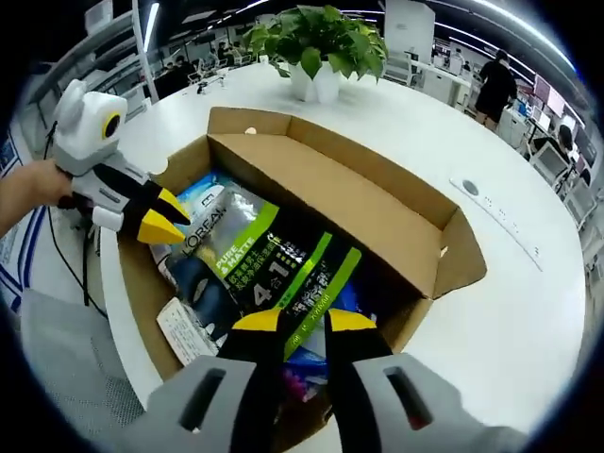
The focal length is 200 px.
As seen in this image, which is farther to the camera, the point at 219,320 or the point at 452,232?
the point at 452,232

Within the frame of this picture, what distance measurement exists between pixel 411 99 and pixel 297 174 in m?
0.67

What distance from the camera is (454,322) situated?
5.91 inches

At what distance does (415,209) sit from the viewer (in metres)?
0.22

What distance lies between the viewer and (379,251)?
0.12 metres

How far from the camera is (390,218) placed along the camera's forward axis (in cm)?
16.8

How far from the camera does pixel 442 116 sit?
46.6 cm

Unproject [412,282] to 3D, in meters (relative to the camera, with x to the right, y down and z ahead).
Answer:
(0.065, 0.035, 0.100)

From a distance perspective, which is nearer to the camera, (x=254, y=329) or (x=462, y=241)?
(x=254, y=329)

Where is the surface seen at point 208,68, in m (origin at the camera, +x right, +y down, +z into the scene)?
(-2.549, -4.177, 3.692)

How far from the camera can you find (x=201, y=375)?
4.6 cm

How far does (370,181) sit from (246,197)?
16.2 centimetres

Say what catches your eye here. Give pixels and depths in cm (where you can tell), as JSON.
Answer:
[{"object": "potted green plant", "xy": [320, 43]}, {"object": "flush power strip", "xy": [500, 212]}, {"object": "blue wipes pack", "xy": [198, 193], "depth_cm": 23.7}, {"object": "small white carton", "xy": [184, 330], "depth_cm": 10.9}, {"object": "open cardboard shoe box", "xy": [415, 256], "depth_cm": 12.8}]

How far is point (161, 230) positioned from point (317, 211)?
0.446 ft

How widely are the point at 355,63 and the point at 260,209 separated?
46.4 cm

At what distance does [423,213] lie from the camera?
0.706 feet

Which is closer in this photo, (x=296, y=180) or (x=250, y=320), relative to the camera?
(x=250, y=320)

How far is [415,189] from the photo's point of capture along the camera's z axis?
0.708 ft
